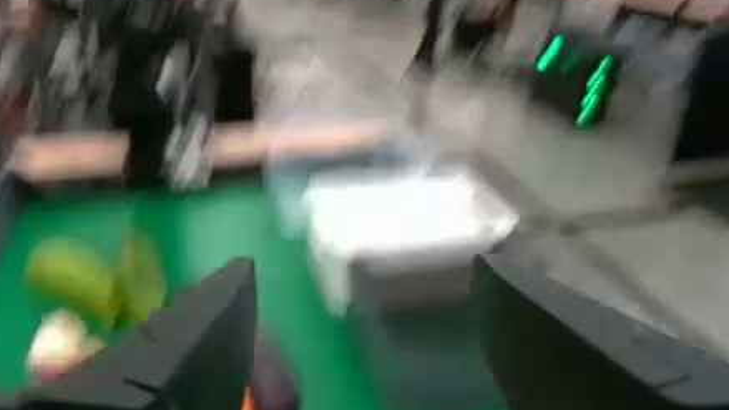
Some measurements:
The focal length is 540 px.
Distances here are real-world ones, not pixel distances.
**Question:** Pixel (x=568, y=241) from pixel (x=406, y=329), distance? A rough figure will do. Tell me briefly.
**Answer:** Just about 181 centimetres.

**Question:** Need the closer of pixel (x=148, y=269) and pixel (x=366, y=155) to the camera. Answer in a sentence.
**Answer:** Pixel (x=148, y=269) is nearer the lens.

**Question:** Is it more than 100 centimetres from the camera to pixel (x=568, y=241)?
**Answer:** yes

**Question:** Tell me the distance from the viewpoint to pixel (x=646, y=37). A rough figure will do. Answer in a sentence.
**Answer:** That's 307 centimetres.

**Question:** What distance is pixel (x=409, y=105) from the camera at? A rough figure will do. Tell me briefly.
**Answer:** 327 centimetres from the camera.

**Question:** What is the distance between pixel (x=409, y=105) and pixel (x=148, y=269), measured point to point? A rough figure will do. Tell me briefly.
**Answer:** approx 286 centimetres

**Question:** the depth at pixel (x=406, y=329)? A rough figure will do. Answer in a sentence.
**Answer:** Pixel (x=406, y=329) sits about 53 centimetres away.

